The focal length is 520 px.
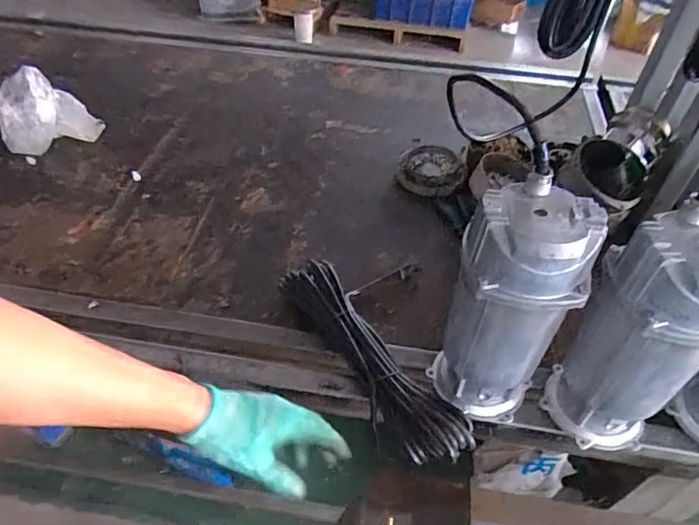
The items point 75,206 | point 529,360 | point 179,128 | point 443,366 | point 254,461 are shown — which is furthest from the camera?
point 179,128

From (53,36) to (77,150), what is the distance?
0.699 meters

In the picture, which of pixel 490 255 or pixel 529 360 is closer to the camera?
pixel 490 255

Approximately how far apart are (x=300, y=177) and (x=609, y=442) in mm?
725

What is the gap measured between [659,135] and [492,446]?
2.793ft

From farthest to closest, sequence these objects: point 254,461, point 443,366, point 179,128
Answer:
point 179,128
point 443,366
point 254,461

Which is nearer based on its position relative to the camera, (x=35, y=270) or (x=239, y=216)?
(x=35, y=270)

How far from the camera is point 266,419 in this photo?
494 millimetres

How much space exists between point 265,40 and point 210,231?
3.035ft

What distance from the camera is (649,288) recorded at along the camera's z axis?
1.633 feet

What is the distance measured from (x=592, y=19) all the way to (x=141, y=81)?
3.765ft

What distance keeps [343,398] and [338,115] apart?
0.747 meters

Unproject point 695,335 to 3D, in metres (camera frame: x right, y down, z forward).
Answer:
(0.330, 0.071, 0.493)

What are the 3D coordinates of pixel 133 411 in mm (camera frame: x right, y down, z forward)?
(-190, 131, 440)

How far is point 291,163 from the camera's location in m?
1.111

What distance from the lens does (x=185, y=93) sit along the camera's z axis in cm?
134.4

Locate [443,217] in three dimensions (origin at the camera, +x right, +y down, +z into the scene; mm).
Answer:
(169, -79, 951)

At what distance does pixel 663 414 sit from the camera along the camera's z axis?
699mm

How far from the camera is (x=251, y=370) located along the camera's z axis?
0.718 m

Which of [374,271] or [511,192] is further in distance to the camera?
[374,271]

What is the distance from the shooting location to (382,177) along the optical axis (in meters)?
1.075

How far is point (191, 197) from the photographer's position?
101.5 cm

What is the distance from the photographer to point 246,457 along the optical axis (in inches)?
18.71
